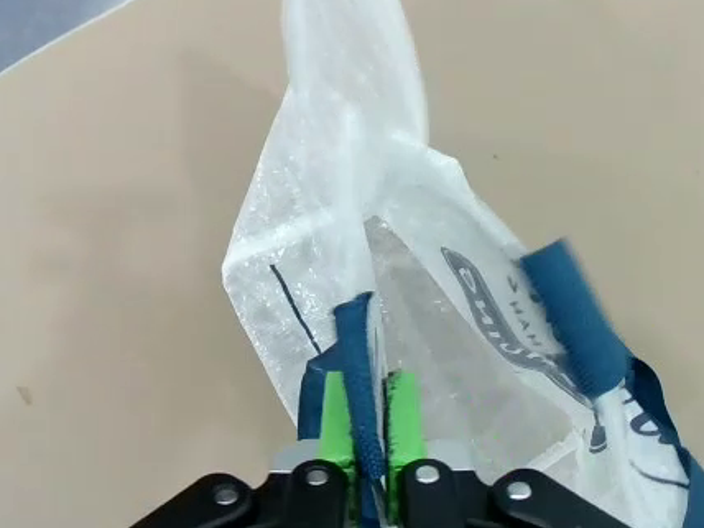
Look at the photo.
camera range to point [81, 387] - 345 mm
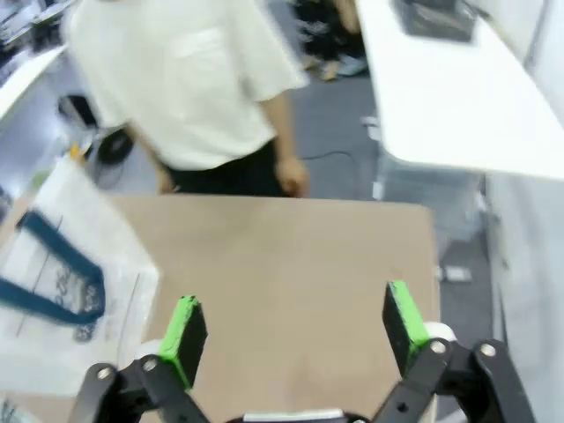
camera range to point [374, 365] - 451 mm
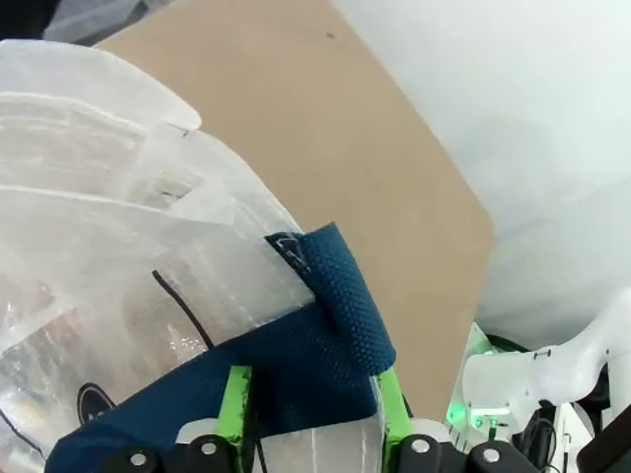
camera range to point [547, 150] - 1176 mm
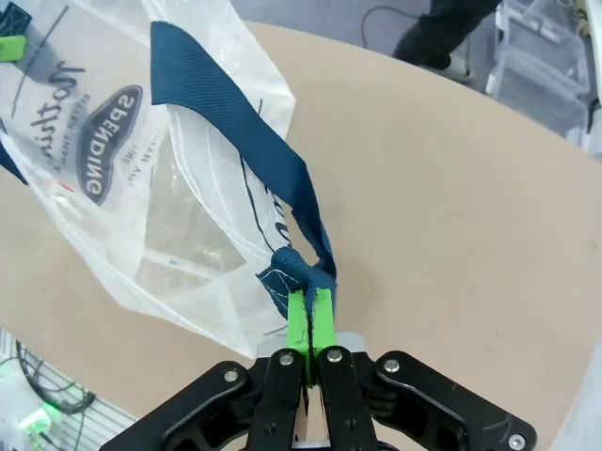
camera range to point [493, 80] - 1192 mm
